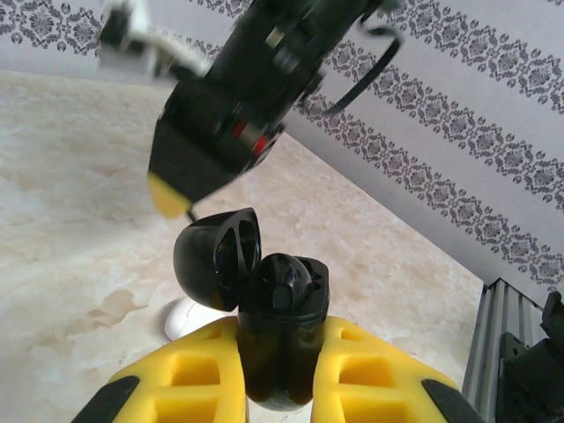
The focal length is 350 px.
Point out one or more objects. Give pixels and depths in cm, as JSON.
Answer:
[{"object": "charging case", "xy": [280, 344], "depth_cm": 7.1}]

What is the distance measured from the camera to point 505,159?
2.157 ft

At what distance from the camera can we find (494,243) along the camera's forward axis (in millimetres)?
696

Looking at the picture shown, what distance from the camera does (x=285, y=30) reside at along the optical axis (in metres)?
0.191

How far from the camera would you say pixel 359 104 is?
797 millimetres

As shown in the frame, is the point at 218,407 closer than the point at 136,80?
Yes

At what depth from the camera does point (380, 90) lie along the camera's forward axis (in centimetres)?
76.5

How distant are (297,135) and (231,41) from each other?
28.03 inches

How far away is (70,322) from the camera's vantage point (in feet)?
0.821

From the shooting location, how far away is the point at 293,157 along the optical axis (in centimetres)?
72.5

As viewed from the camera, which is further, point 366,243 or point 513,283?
point 513,283

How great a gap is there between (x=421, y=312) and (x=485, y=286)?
1.061 ft

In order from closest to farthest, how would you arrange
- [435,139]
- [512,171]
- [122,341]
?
1. [122,341]
2. [512,171]
3. [435,139]

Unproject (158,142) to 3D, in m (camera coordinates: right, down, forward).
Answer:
(-0.072, -0.044, 0.210)

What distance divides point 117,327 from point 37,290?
6.6cm

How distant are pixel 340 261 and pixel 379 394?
1.423 feet

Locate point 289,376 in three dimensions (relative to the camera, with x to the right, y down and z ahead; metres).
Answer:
(0.003, 0.035, 0.075)

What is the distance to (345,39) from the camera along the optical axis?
2.575ft
